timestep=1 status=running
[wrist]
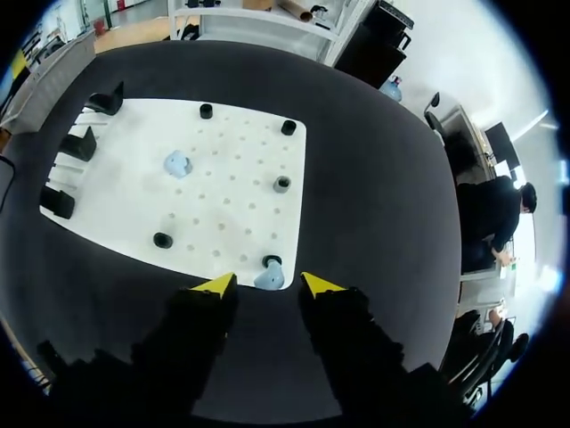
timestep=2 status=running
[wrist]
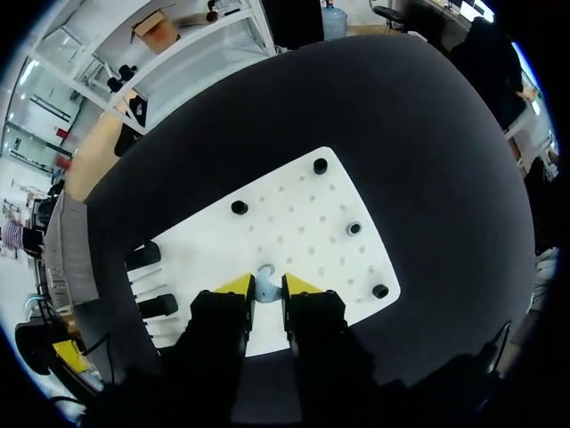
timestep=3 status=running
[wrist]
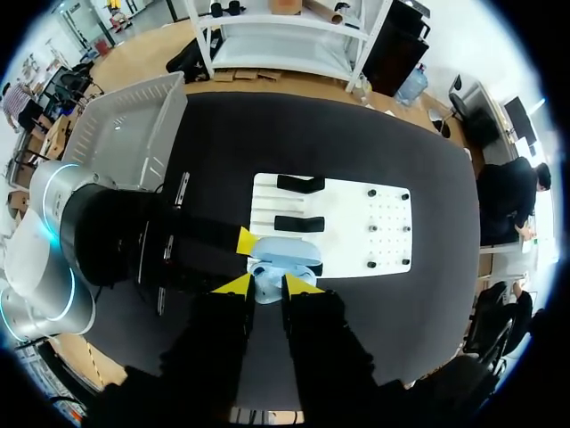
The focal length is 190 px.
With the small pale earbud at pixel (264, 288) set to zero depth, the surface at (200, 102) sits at 8.4 inches.
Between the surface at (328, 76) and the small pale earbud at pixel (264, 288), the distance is 60.7 inches.
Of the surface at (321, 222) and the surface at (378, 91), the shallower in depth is the surface at (321, 222).
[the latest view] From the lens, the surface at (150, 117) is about 12.9 inches away.
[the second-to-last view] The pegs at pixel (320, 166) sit 6.2 inches from the camera.
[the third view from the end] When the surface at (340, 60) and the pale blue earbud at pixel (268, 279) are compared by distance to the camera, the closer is the pale blue earbud at pixel (268, 279).
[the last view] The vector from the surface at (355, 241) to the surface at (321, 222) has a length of 3.3 inches.
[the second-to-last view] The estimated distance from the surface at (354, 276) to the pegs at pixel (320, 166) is 3.9 inches.
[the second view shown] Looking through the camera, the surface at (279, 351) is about 5.7 inches away.
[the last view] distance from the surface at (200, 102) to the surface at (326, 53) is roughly 58.4 inches
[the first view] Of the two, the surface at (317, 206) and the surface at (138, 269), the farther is the surface at (317, 206).
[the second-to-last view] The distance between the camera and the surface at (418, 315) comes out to 4.8 inches.
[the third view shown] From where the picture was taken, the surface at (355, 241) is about 11.1 inches away.
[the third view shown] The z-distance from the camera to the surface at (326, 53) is 45.0 inches.
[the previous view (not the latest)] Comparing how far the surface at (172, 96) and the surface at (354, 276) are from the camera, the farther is the surface at (172, 96).
